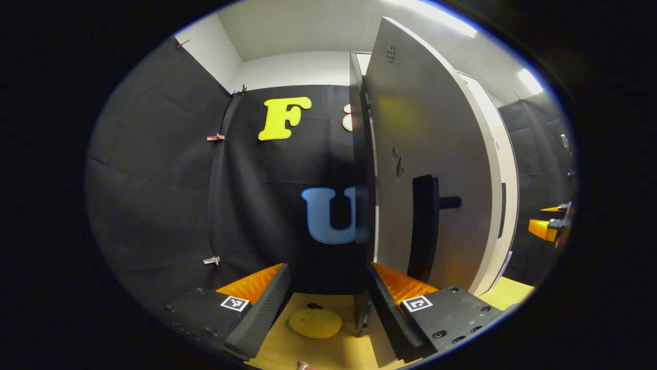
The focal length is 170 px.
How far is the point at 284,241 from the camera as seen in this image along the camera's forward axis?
2.588ft

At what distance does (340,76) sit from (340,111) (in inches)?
15.18

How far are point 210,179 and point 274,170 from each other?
0.35 meters

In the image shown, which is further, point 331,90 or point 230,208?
point 331,90

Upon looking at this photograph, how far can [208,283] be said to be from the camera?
51.6cm

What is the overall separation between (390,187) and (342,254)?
68.9 cm

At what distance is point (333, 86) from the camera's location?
877 mm

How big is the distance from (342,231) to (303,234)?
207mm

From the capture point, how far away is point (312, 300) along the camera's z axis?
0.78 meters

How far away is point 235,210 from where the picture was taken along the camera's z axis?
2.449 feet

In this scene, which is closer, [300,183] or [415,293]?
[415,293]

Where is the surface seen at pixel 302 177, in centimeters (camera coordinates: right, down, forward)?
(-12.8, -6.0, 81.8)

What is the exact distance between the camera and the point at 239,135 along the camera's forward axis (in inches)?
30.60

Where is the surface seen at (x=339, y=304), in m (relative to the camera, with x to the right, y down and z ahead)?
(0.066, 0.761, 0.718)

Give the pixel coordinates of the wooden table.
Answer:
(329, 352)

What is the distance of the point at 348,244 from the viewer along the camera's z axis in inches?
32.98

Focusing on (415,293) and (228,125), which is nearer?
(415,293)

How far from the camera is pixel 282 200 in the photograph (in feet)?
2.62
